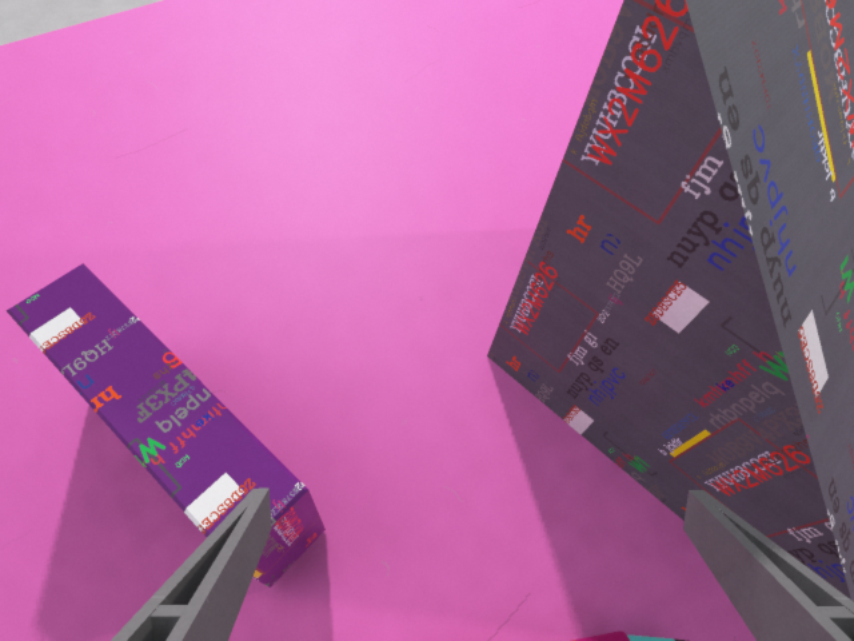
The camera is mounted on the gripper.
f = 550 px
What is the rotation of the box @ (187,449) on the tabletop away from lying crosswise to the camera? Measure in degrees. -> 41 degrees
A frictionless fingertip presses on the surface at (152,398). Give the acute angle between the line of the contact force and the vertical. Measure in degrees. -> 0 degrees
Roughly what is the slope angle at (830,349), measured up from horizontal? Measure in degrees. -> 44 degrees
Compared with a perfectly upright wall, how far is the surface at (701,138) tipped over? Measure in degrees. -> 0 degrees
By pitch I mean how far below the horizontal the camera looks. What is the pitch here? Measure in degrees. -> 59 degrees
